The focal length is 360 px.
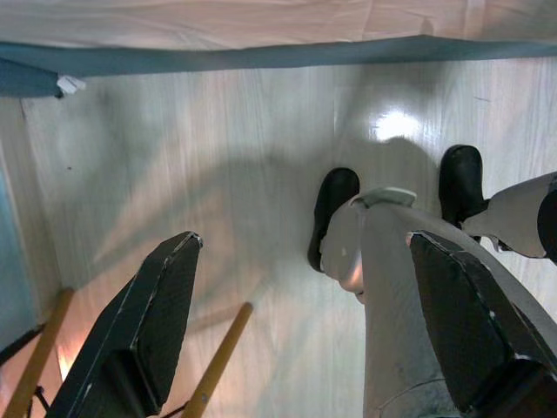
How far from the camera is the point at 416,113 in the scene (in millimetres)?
613

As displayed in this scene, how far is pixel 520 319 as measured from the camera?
0.234ft

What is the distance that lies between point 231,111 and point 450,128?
384 millimetres

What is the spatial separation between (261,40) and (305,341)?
1.843 ft

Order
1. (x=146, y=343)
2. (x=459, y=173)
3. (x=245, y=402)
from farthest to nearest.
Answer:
(x=245, y=402) > (x=459, y=173) > (x=146, y=343)

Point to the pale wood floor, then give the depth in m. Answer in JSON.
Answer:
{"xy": [218, 174], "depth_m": 0.637}

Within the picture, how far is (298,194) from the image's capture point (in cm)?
64.4

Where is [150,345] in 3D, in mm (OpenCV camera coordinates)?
(-27, 28, 72)

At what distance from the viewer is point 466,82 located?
0.601 m

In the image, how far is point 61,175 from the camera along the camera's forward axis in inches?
25.24

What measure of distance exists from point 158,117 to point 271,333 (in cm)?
46.0

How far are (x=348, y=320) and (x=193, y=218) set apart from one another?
1.175ft

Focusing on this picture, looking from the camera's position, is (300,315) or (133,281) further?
(300,315)

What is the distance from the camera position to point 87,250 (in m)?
0.670

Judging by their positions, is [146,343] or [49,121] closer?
[146,343]

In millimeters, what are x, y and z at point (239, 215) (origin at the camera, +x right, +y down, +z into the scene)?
(-77, 14, 653)

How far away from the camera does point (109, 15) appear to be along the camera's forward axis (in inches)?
12.44

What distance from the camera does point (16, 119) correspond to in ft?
1.967
